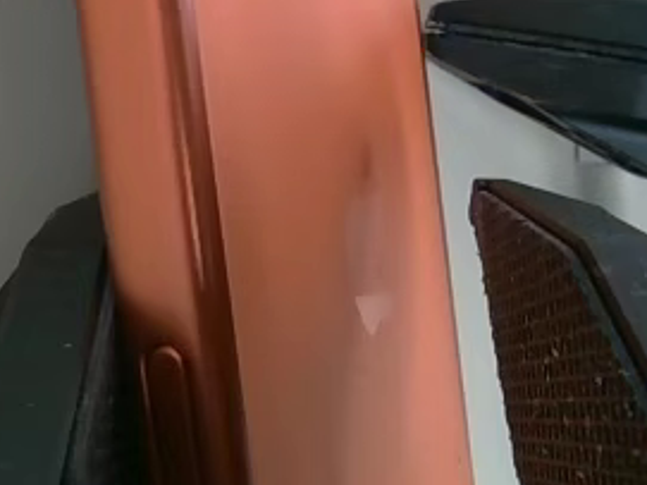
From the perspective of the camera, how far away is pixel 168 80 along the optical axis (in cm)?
6.8

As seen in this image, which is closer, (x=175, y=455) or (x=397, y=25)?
(x=175, y=455)

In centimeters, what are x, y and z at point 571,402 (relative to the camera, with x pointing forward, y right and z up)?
(8.0, 2.0, -1.3)

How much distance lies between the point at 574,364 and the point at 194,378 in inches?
1.19

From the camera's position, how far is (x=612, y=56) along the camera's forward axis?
5.14 inches

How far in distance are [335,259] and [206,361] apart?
0.037 m

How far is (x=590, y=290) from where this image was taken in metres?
0.076

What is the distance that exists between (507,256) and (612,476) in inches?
1.33

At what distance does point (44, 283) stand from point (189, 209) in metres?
0.013

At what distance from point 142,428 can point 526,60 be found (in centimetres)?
8.2

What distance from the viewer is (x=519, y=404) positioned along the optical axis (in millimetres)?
100

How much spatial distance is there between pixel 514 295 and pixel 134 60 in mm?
50

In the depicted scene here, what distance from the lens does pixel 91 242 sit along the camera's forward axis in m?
0.077

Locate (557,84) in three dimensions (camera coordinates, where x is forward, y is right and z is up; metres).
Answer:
(0.132, 0.032, 0.022)

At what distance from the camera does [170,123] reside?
2.68 inches

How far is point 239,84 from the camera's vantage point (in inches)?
3.11

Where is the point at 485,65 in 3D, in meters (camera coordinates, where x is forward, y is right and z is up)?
(0.133, 0.023, 0.025)

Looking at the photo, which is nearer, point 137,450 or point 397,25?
point 137,450

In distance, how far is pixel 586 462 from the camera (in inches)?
3.06

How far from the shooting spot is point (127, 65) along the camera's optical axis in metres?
0.068
